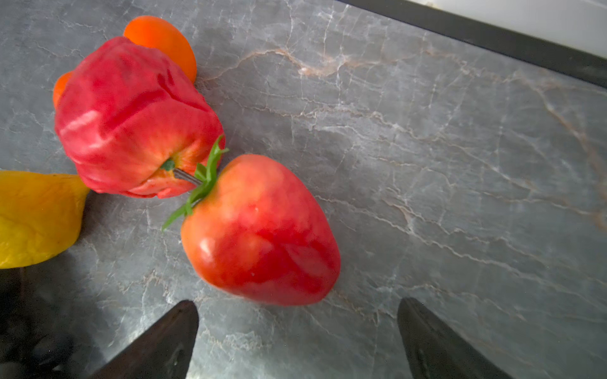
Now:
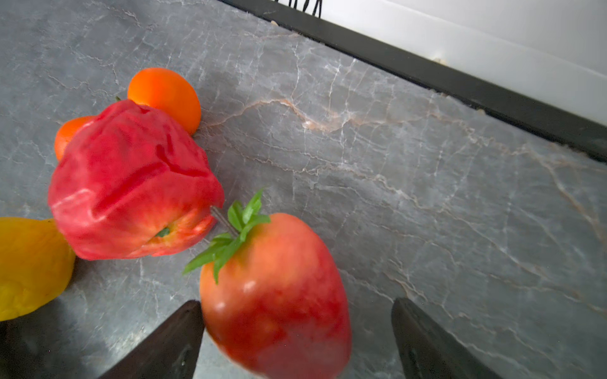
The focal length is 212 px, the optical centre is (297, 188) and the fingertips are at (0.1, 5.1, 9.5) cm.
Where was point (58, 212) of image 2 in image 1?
[65, 136]
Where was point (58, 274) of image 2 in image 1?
[68, 225]
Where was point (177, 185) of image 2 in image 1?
[180, 113]
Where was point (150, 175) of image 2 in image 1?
[152, 101]
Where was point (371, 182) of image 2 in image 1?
[368, 119]
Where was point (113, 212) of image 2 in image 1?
[120, 132]
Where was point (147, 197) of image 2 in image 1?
[152, 120]
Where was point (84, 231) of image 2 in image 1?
[93, 152]
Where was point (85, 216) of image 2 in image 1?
[93, 136]
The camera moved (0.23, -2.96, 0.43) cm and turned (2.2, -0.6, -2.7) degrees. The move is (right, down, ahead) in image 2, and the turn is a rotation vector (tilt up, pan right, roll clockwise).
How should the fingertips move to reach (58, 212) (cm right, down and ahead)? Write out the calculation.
Same point in image 1: (65, 136)
Lens distortion: small
Without the rotation = (65, 136) rotated by (-2.2, 0.6, 2.7) degrees = (74, 135)
Shift in y = 135 - 212 = -77 px
Pixels from centre = 135 - 188 = -53 px
Depth = (focal length * move down - pixels from centre * move ahead) / shift = (212 * (-2.96) - (-53) * 0.43) / (-77) = (-627.52 - (-22.79)) / (-77) = -604.73 / (-77) = 7.9 cm
Right of the camera = (x - centre x) * depth / focal length = (58 - 297) * 7.9 / 212 = -8.9 cm
Down from the camera = (y - centre y) * depth / focal length = (212 - 188) * 7.9 / 212 = 0.9 cm
From the fingertips = (right, down, depth) - fingertips = (-8.9, 0.9, 7.9) - (0.1, 5.1, 9.5) = (-9.0, -4.2, -1.6) cm
Would the fingertips close on that exact spot? no
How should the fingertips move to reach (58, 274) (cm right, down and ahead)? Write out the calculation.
Same point in image 1: (68, 225)
Lens distortion: small
Without the rotation = (68, 225) rotated by (-2.2, 0.6, 2.7) degrees = (70, 222)
Shift in y = 222 - 274 = -52 px
Pixels from centre = 222 - 188 = 34 px
Depth = (focal length * move down - pixels from centre * move ahead) / shift = (212 * (-2.96) - 34 * 0.43) / (-52) = (-627.52 - 14.62) / (-52) = -642.14 / (-52) = 12.3 cm
Right of the camera: about -13.9 cm
Down from the camera: about 4.7 cm
From the fingertips = (right, down, depth) - fingertips = (-13.9, 4.7, 12.3) - (0.1, 5.1, 9.5) = (-14.0, -0.4, 2.8) cm
Would the fingertips close on that exact spot? no
